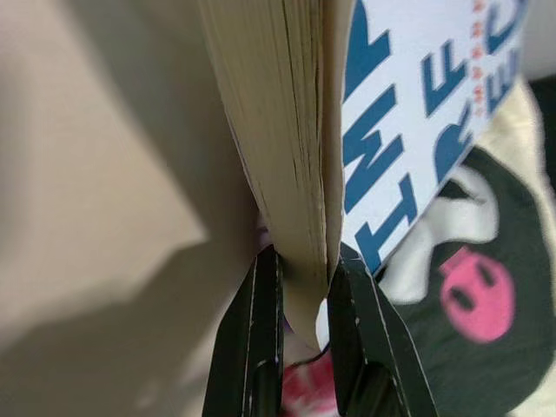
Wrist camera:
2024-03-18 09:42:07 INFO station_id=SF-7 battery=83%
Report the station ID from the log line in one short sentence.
The station ID is SF-7.
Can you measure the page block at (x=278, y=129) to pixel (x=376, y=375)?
Somewhere around 5.0 centimetres.
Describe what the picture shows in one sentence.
A black gripper holds a thick book with blue lettering on its white cover, above a beige surface and a dark fabric item with a pink snout design.
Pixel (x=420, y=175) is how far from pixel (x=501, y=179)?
About 7.0 centimetres, straight-line.
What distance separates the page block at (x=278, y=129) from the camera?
Close to 6.6 centimetres.
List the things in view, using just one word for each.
Book, gripper, fabric
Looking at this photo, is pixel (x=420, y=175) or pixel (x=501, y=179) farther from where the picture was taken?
Pixel (x=501, y=179), I'd say.
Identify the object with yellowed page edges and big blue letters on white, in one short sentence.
It is a thick book.
